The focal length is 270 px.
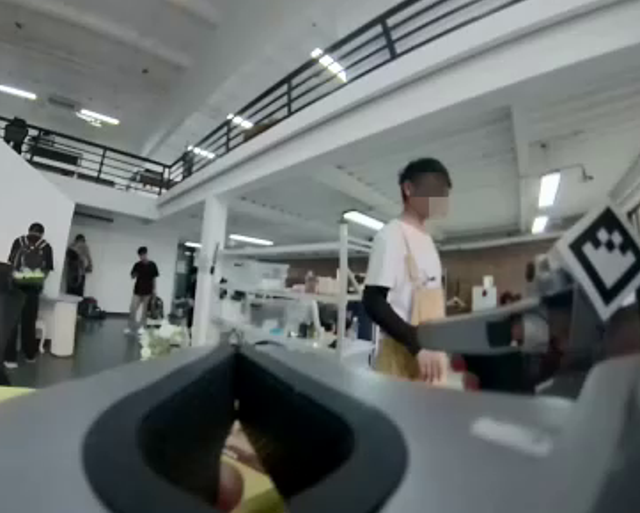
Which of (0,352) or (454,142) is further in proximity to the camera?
(454,142)

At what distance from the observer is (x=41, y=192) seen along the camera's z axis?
83.32 inches

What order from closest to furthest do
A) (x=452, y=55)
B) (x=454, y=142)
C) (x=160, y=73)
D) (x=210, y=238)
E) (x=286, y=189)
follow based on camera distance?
1. (x=452, y=55)
2. (x=454, y=142)
3. (x=210, y=238)
4. (x=286, y=189)
5. (x=160, y=73)

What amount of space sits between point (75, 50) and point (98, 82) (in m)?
1.189

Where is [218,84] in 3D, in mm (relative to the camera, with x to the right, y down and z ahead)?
(-1783, -3341, 4223)

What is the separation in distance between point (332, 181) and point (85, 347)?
13.105ft

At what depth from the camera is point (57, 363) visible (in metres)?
1.972

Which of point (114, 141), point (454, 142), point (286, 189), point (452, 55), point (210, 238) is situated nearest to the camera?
point (452, 55)

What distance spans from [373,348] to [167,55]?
660.3cm

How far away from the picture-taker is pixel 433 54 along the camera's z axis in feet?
5.114

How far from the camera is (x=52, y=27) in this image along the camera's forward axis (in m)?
2.338

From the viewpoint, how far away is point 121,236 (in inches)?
192.14

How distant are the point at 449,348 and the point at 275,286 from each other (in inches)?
99.76

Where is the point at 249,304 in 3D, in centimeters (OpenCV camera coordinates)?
(-73.9, 53.1, 282.2)

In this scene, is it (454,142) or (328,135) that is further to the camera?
(454,142)

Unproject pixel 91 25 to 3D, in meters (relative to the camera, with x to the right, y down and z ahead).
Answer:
(-4.176, -4.578, 2.709)

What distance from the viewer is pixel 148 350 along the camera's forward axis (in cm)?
80.9

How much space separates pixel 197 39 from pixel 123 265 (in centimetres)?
541.7

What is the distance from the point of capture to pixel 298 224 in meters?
5.505

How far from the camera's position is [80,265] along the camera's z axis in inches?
153.54

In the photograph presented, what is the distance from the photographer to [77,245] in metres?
3.882

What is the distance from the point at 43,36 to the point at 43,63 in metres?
0.955

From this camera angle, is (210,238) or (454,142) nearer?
(454,142)
